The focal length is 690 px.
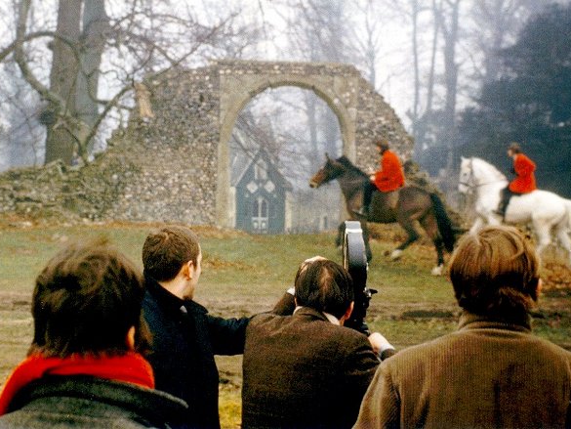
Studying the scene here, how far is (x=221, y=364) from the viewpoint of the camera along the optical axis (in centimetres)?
515

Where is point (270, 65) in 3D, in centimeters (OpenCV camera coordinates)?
(-27, -274, 1283)

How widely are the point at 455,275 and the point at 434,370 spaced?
0.79 feet

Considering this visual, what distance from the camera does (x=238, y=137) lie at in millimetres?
17408

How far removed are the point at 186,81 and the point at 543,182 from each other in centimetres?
715

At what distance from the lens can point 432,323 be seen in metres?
6.09

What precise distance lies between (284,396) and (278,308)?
0.39 metres

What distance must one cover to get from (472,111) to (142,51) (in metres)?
10.8

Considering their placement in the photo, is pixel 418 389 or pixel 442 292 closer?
pixel 418 389

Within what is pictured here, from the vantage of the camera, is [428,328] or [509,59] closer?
[428,328]

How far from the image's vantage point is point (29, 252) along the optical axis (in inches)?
275

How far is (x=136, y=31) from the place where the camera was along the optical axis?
1069 centimetres

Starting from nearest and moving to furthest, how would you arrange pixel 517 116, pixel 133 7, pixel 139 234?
pixel 139 234, pixel 133 7, pixel 517 116

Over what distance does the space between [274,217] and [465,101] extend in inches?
307

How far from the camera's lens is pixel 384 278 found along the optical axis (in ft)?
23.8

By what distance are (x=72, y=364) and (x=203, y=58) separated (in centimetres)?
1091

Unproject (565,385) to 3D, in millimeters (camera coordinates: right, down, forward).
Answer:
(656, 400, 1636)

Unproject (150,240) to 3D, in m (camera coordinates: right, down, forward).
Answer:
(-0.46, 0.09, 2.39)

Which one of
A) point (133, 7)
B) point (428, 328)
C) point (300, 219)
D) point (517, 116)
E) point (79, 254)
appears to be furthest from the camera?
point (300, 219)

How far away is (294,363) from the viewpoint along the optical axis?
2.15m

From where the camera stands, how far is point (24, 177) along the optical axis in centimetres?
1008

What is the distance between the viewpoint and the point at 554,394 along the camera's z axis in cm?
163

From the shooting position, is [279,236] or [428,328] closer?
[428,328]
